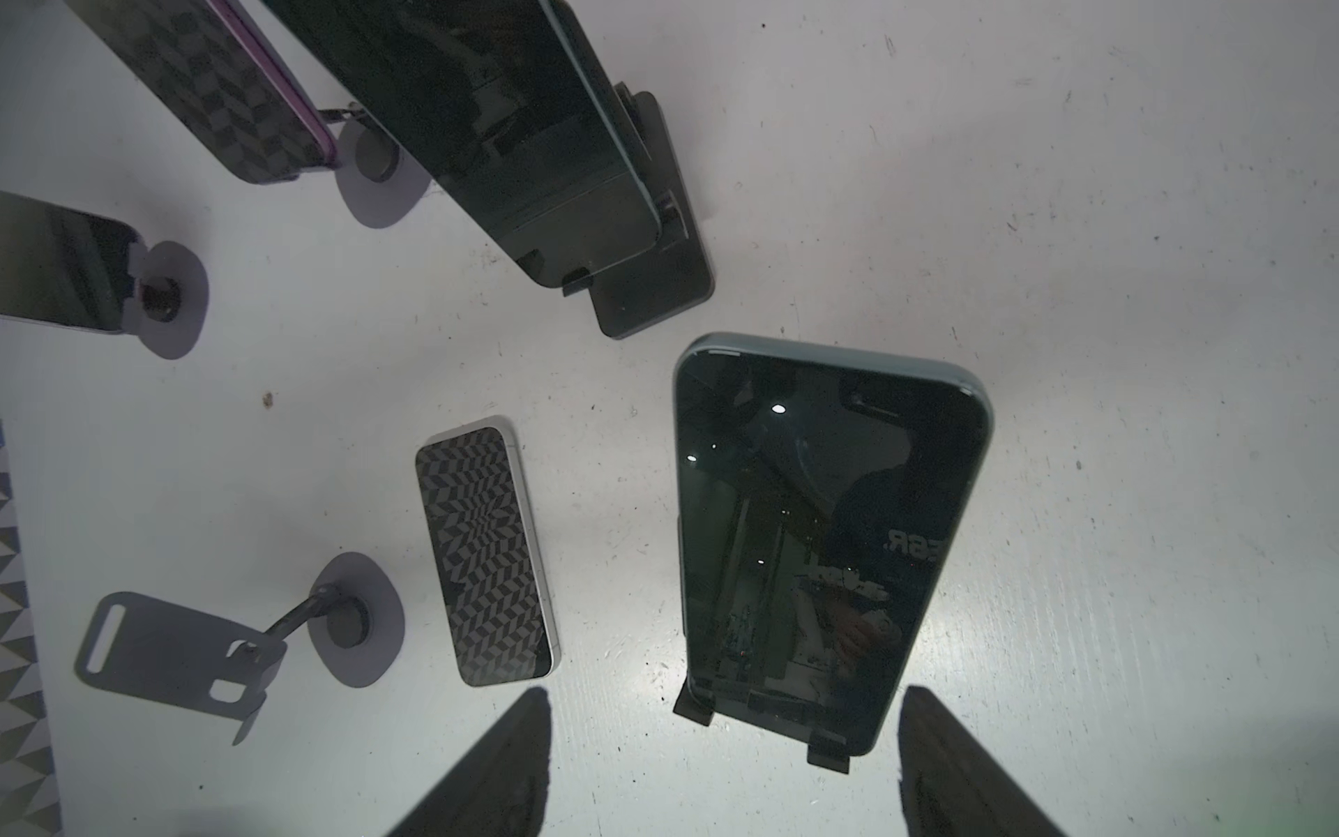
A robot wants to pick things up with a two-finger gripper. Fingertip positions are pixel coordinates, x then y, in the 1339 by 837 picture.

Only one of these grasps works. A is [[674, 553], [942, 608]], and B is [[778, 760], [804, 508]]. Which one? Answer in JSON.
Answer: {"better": "A", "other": "finger_hits_object"}

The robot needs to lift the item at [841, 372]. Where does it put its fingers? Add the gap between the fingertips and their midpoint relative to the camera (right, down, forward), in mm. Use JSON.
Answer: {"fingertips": [[671, 550], [944, 635]], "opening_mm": 90, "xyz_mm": [27, 46, 154]}

